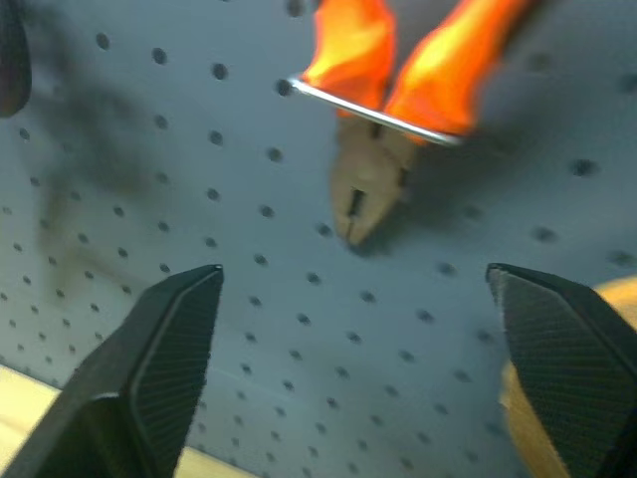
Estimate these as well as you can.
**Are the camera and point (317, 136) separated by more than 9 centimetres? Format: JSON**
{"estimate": true}

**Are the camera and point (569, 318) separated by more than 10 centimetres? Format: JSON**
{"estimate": false}

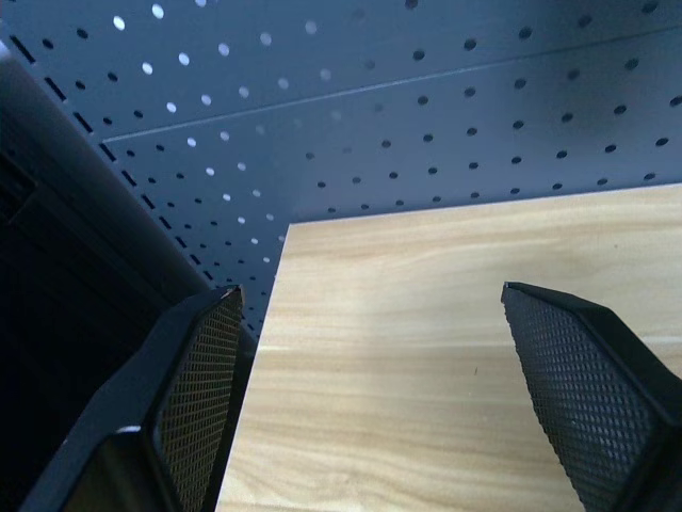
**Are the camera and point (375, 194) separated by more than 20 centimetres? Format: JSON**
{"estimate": true}

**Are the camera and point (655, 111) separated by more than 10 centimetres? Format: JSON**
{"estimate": true}

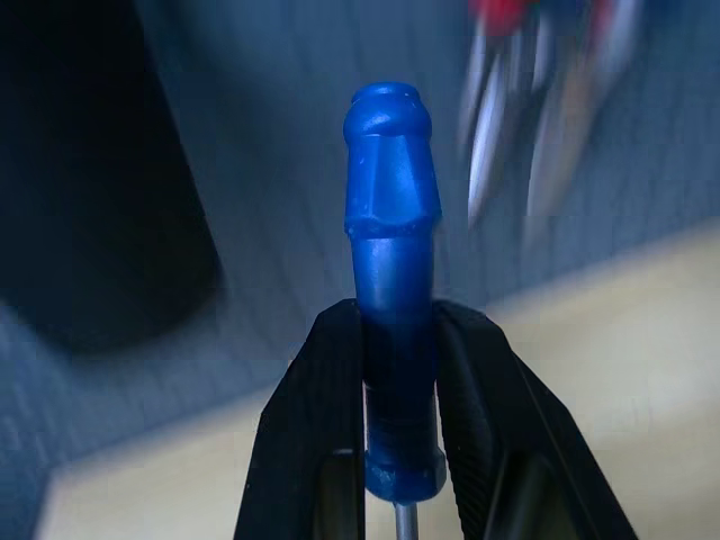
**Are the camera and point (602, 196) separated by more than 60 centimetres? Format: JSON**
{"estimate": false}

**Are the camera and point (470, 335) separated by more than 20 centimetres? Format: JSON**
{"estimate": false}

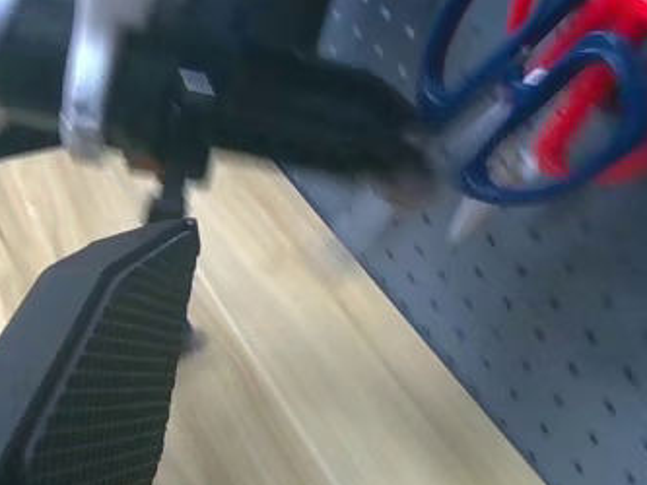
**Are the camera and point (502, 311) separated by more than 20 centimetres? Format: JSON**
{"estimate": true}

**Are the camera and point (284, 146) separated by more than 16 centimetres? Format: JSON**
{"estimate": true}

